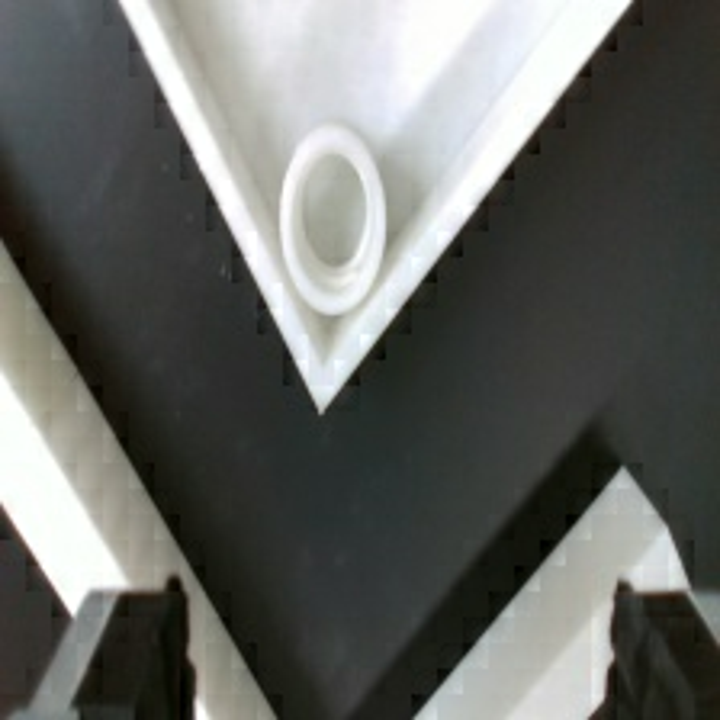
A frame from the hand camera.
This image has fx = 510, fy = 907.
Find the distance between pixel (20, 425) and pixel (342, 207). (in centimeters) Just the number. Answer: 11.0
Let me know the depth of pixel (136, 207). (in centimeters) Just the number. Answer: 17.4
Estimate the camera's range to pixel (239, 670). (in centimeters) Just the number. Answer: 19.5
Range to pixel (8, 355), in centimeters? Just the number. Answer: 16.0
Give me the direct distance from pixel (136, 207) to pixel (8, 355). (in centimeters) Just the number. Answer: 4.7
